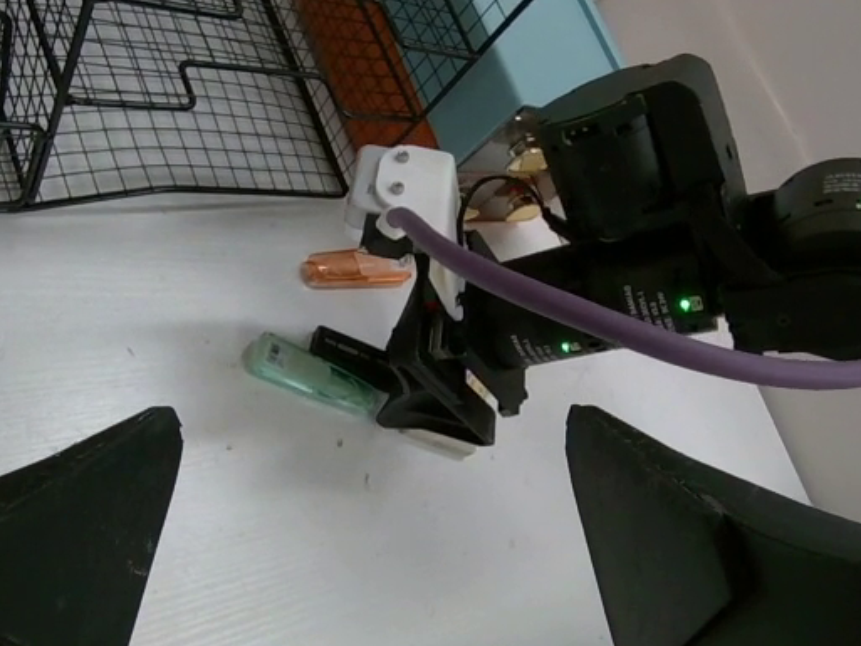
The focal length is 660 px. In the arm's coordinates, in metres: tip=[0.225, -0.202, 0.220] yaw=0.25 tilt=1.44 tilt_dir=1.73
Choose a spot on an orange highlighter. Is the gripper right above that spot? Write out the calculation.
Orange highlighter: at (343, 267)
Spot straight below the gripper: (126, 575)
Gap right in the image: about 0.098 m
Gap up in the image: about 0.207 m
Image right, in the arm's axes = (cos(yaw), sin(yaw)) = (cos(0.25), sin(0.25)) = (0.969, 0.247)
Image up, in the arm's axes = (-sin(yaw), cos(yaw)) = (-0.247, 0.969)
Move = gap right * image right + gap up * image up = 0.098 * (0.969, 0.247) + 0.207 * (-0.247, 0.969) = (0.044, 0.225) m
New position = tip + move = (0.225, -0.202) + (0.044, 0.225) = (0.269, 0.023) m
Distance to move = sqrt(0.044^2 + 0.225^2) = 0.229 m
Lined up (within 0.02 m)? 0.229 >= 0.02, so no
